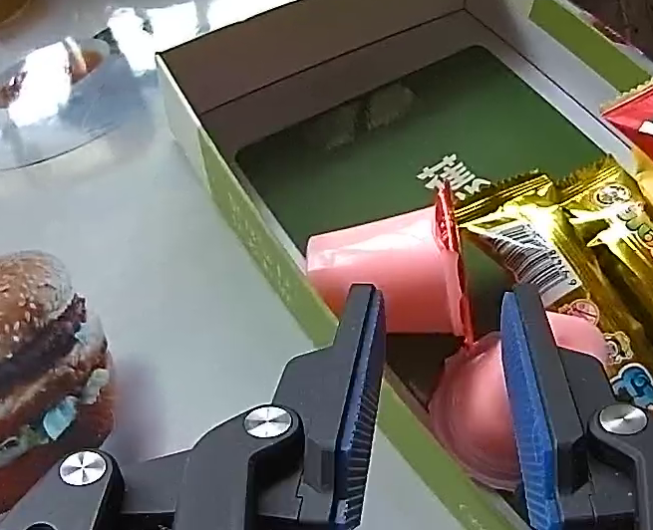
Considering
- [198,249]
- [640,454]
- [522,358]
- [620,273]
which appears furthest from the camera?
[198,249]

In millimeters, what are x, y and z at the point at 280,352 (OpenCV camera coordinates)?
(-14, 26, 180)

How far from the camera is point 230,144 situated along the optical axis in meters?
0.213

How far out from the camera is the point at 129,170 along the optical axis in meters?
0.213

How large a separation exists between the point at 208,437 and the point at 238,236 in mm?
115

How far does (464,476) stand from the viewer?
4.84 inches

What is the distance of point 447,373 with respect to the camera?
0.156 m

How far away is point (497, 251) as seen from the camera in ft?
0.575

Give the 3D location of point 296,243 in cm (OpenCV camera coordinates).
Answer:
(-1.0, -0.7, 19.5)

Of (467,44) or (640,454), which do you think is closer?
(640,454)

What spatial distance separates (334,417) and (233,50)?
0.155 meters

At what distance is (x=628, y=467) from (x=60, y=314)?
0.548ft

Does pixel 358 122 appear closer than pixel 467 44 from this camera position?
Yes

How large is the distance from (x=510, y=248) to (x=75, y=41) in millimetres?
209

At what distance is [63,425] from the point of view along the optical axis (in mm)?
166

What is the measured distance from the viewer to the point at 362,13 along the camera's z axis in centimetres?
22.4

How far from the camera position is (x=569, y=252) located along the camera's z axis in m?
0.168

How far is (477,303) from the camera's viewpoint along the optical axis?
185mm

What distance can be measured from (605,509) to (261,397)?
11.7cm

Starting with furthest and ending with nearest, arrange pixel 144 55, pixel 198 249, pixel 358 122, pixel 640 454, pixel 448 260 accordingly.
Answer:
pixel 144 55 > pixel 358 122 > pixel 198 249 > pixel 448 260 > pixel 640 454

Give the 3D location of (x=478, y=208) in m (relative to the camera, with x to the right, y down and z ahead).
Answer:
(0.047, -0.017, 0.187)

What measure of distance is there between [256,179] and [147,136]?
50 mm

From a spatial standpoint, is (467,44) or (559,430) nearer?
(559,430)
